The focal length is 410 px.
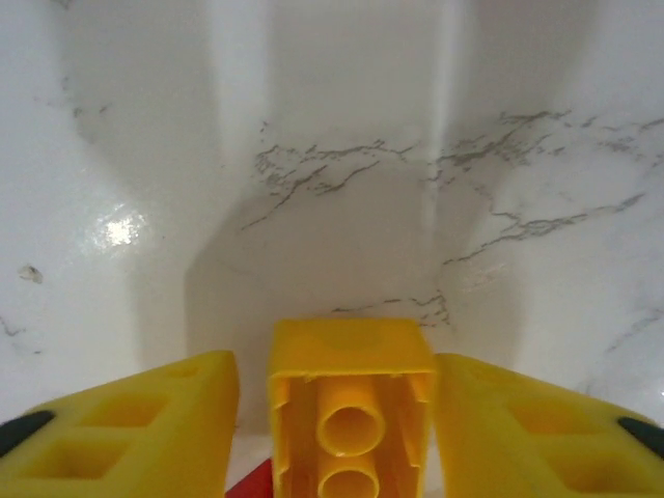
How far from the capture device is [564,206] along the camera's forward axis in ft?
0.299

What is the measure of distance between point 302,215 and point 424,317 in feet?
0.127

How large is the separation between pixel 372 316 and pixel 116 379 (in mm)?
65

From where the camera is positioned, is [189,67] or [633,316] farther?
[633,316]

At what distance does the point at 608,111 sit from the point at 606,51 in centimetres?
1.2

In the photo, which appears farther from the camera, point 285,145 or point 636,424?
point 285,145

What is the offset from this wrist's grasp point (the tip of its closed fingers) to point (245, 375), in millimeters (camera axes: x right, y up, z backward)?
(-22, -2, -5)

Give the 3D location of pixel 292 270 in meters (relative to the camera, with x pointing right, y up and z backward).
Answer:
(-0.009, -0.005, -0.093)

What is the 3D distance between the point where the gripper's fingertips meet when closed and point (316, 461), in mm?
19

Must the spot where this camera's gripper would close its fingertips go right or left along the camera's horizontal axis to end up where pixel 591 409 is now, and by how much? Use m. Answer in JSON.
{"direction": "right", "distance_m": 0.042}

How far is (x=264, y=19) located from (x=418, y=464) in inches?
3.68

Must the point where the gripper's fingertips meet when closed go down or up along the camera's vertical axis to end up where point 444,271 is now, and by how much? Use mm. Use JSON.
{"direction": "up", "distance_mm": 24}

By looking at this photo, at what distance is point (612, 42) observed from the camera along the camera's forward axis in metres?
0.081

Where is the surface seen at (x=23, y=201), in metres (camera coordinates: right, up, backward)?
(-0.065, 0.010, -0.085)

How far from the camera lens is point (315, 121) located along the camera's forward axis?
0.272 ft

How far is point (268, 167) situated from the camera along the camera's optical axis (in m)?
0.085

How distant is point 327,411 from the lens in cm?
7.5

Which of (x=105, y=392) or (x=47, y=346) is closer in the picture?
(x=105, y=392)

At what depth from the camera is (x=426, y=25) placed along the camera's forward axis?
78 mm

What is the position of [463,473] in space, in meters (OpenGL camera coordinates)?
(0.024, -0.041, -0.073)

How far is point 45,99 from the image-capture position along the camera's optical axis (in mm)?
79

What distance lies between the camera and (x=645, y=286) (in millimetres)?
99

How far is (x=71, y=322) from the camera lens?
0.094 metres

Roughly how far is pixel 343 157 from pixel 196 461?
64 mm

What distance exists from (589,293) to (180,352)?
3.96 inches
